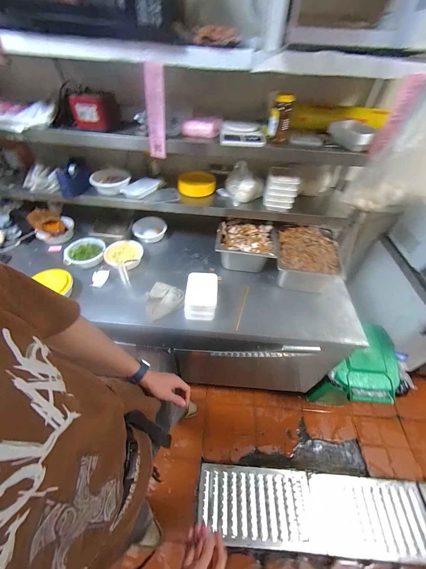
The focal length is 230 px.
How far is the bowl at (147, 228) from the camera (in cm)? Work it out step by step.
Opposite edges: (131, 229), (167, 229)
Real size ≈ 18.7 cm
Apparent size = 167 - 131 = 36 px
Distance from the camera = focal length * real size / apparent size = 230 * 18.7 / 36 = 119.5 cm
